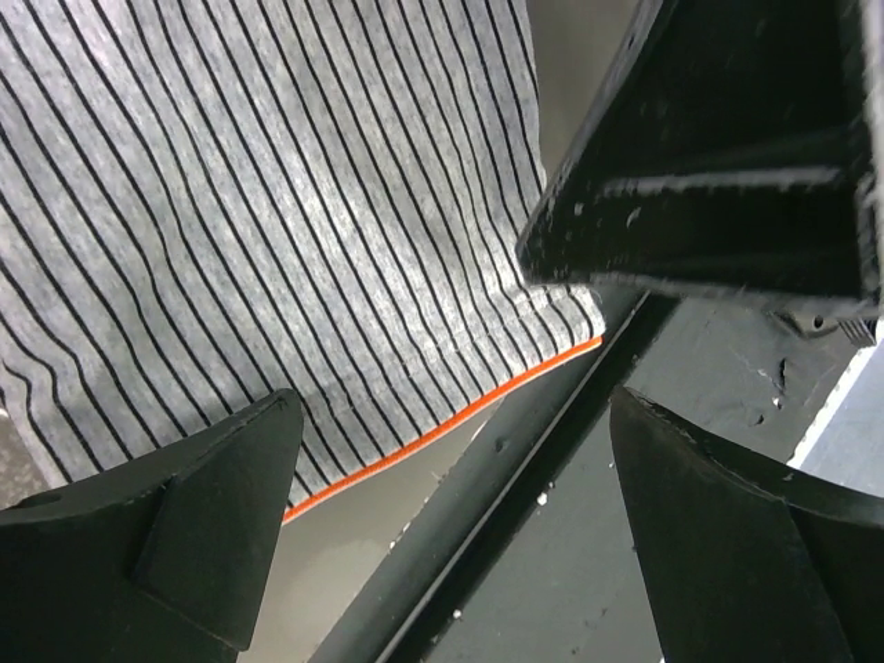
In the left-right direction, the grey striped underwear is displaced from the claw by 50 mm left.
The approach-axis offset between the TCP and the grey striped underwear is 38 mm.
